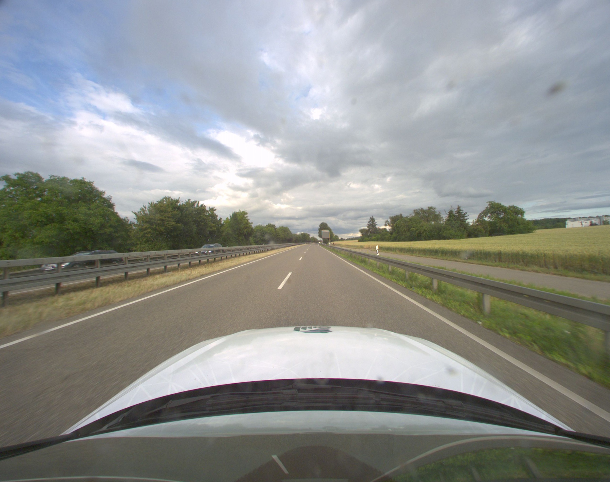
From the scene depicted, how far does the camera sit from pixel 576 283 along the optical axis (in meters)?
8.85

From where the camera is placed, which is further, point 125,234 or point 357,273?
point 125,234

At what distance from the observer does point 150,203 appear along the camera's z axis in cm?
3135

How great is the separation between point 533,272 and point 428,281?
29.2 ft

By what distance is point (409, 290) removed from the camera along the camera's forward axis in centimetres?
696

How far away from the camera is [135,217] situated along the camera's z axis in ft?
102

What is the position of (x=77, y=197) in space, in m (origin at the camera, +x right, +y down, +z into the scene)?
(-26.06, -4.73, 25.68)

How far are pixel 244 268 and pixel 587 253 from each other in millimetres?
16859

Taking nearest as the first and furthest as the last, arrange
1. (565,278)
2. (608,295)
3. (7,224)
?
1. (608,295)
2. (565,278)
3. (7,224)

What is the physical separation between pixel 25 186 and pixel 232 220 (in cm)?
3537

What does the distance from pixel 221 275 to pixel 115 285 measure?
3956mm

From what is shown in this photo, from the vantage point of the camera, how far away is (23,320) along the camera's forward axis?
14.6 feet

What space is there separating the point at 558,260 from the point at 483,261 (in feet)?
13.5

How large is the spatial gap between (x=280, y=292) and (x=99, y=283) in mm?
7633

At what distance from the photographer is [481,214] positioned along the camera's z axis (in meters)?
64.0

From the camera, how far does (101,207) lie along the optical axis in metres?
26.4

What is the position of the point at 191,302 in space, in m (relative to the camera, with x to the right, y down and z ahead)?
(-3.03, 1.61, 5.88)

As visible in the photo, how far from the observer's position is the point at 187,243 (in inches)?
1547

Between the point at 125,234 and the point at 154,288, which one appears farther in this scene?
the point at 125,234

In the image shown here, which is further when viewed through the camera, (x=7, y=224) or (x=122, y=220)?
(x=122, y=220)

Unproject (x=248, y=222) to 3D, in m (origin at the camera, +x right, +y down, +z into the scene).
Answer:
(-17.21, -4.89, 64.81)

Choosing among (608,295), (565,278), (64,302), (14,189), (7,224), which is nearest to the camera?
(64,302)

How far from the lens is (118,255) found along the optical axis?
960 centimetres
